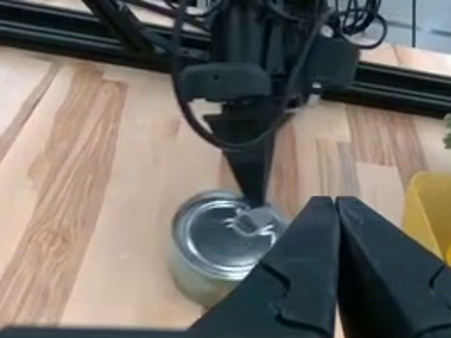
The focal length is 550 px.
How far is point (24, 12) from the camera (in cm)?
61.3
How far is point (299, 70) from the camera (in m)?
0.400
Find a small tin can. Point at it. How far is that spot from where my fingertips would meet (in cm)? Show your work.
Where the fingertips would meet: pixel (335, 218), depth ≈ 10.9 cm
Small tin can: pixel (227, 232), depth ≈ 39.2 cm
Ahead = object depth − fingertip depth = 39.2 − 10.9 = 28.3 cm
Right of the fingertips ≈ -5.0 cm
Down from the fingertips ≈ 5.8 cm
Straight-line distance = √(ahead² + right² + down²) = √(28.3² + (-5.0)² + 5.8²) = 29.3 cm
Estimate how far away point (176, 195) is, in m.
0.457
